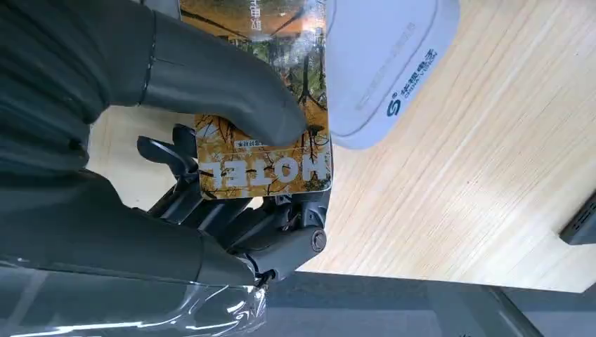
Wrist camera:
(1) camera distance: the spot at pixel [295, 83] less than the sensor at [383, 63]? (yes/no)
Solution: Yes
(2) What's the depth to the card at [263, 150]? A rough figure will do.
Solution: 12 centimeters
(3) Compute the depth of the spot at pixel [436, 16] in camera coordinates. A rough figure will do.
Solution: 15 centimeters
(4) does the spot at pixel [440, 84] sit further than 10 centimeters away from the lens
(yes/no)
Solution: Yes
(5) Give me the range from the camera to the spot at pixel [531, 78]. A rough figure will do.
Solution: 21 centimeters
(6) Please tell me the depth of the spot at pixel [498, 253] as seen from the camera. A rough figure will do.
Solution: 33 centimeters
